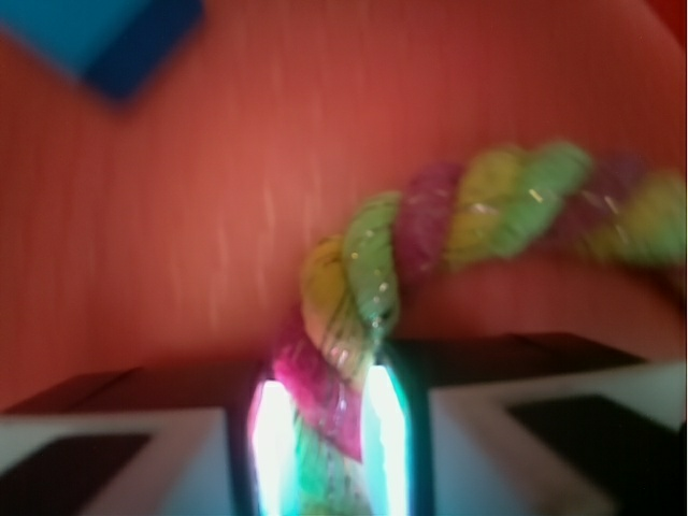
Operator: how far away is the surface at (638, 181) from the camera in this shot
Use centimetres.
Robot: 7.3 cm
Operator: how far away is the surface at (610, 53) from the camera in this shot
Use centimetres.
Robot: 8.1 cm
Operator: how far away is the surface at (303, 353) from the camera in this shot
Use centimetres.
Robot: 6.5 cm
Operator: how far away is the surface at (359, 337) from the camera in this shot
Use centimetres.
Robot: 6.5 cm
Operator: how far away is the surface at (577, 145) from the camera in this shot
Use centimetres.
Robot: 8.0 cm
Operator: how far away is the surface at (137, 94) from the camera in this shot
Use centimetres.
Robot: 7.9 cm
